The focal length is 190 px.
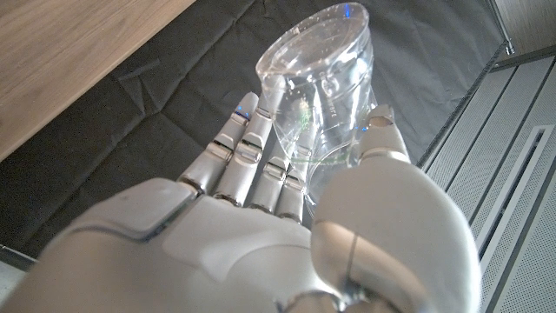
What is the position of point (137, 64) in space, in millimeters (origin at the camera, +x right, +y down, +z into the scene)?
(-324, -205, 435)

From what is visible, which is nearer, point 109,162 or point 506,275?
point 109,162

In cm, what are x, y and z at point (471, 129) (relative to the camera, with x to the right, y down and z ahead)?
(147.3, -24.5, 149.8)

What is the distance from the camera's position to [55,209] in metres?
0.412

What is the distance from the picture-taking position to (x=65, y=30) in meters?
0.272

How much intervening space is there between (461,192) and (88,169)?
184.4 centimetres

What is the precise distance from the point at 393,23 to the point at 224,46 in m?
0.584

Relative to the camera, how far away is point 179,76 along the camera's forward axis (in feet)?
1.526

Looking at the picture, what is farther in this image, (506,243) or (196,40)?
(506,243)

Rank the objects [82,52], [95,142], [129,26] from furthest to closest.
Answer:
1. [95,142]
2. [129,26]
3. [82,52]

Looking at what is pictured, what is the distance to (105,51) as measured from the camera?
13.95 inches

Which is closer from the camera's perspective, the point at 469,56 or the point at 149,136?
the point at 149,136

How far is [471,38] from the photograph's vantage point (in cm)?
79.4

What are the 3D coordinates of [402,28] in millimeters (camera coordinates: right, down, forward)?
(425, -438, 678)

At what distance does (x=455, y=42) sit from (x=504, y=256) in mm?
1017

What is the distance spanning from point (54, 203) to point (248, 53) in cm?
53.5

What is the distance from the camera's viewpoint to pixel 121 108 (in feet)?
1.424

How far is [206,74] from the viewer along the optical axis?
484 millimetres

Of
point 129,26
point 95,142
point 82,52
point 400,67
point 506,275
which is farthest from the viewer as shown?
point 506,275

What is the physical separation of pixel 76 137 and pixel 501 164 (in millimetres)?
2036

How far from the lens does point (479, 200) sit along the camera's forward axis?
3.907ft

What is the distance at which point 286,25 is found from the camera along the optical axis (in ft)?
1.763

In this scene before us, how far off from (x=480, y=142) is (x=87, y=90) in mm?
2138
